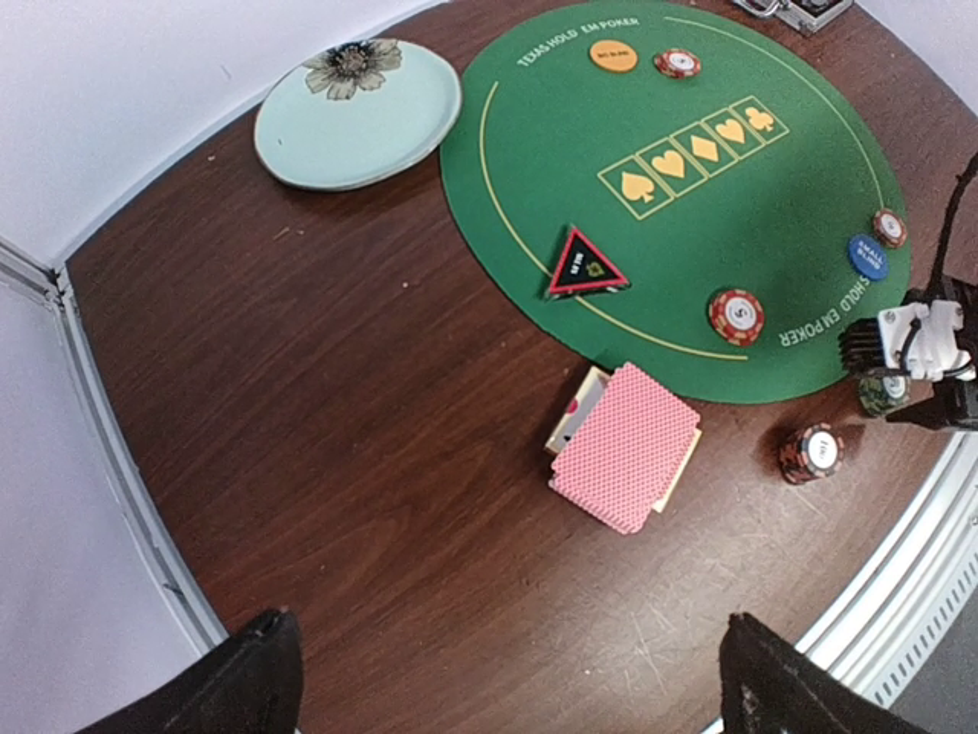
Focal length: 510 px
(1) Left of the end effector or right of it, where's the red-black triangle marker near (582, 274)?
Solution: Right
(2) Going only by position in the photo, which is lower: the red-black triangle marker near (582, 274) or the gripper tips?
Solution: The gripper tips
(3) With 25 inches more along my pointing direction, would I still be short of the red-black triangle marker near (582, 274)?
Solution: No
